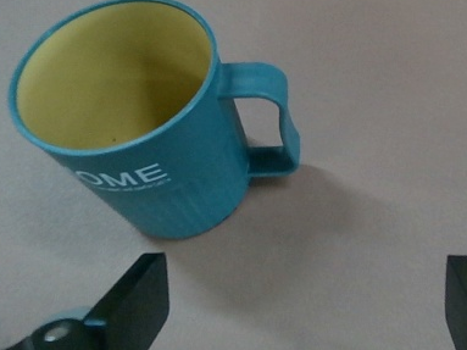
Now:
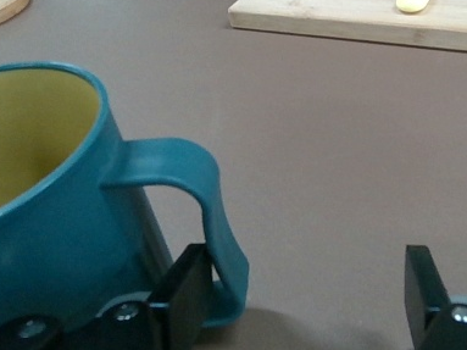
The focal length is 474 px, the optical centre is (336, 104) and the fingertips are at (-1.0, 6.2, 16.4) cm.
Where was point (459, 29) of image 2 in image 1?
out of view
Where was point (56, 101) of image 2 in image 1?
[165, 26]
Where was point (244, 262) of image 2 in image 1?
[297, 137]
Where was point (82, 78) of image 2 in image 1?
[188, 14]
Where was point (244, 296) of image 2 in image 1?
[298, 160]
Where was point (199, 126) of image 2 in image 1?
[243, 16]
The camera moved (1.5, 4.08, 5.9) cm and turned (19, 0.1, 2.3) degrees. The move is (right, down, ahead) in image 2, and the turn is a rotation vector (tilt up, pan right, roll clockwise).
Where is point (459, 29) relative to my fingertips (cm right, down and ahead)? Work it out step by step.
In image 1: out of view, so can't triangulate
Depth ≈ 32.2 cm
Right of the camera = (x - centre x) * depth / focal length = (459 - 336) * 32.2 / 474 = 8.4 cm
Down from the camera = (y - centre y) * depth / focal length = (29 - 104) * 32.2 / 474 = -5.1 cm
From the fingertips = (right, down, depth) - fingertips = (8.4, -5.1, 32.2) - (-1.0, 6.2, 16.4) = (9.4, -11.3, 15.8) cm
Is that point where the fingertips would close? no
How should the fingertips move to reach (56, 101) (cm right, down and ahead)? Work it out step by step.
In image 1: (165, 26)
Lens distortion: small
Corrected for the turn = (165, 26) rotated by (-19, -0.1, -2.3) degrees = (164, 192)
Parallax in x = 164 - 56 = 108 px
Pixels from centre = 164 - 336 = -172 px
Depth = (focal length * move right - pixels from centre * move ahead) / parallax = (474 * 1.5 - (-172) * 5.9) / 108 = (711 - (-1014.8)) / 108 = 1725.8 / 108 = 16.0 cm
Right of the camera = (x - centre x) * depth / focal length = (56 - 336) * 16.0 / 474 = -9.5 cm
Down from the camera = (y - centre y) * depth / focal length = (101 - 104) * 16.0 / 474 = -0.1 cm
From the fingertips = (right, down, depth) - fingertips = (-9.5, -0.1, 16.0) - (-1.0, 6.2, 16.4) = (-8.5, -6.3, -0.4) cm
Is that point where the fingertips would close? no
